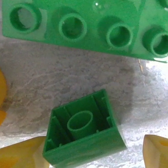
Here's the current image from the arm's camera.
Compute the displacement from the fingertips to the large green lego near (91, 11) in the end-effector frame. I need it in cm. Tell me briefly.
Answer: 0 centimetres to the left, 7 centimetres up and 1 centimetre back.
